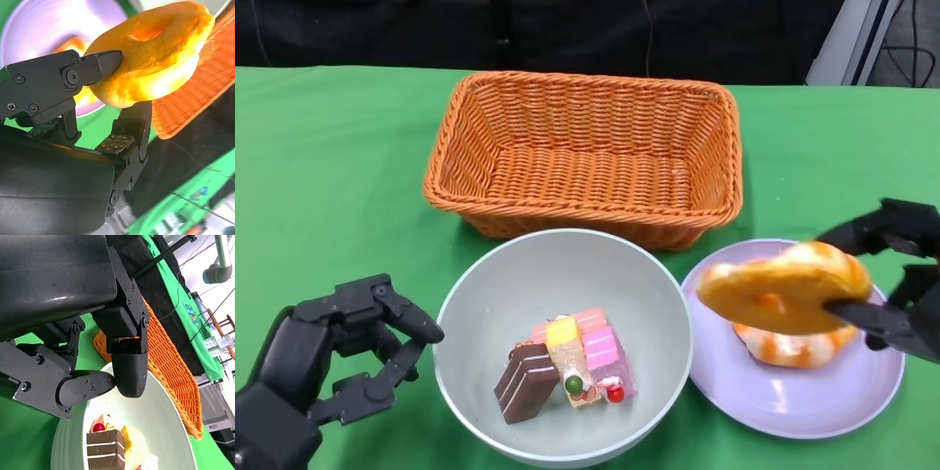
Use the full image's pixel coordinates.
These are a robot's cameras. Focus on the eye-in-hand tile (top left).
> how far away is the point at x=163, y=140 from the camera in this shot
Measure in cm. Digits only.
90.1
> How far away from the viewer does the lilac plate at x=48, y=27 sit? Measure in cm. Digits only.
23.8
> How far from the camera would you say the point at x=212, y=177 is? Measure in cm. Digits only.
80.5
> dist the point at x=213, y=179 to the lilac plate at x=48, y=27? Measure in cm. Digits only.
86.3
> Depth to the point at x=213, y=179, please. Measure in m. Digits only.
0.820
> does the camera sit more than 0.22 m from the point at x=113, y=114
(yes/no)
Yes
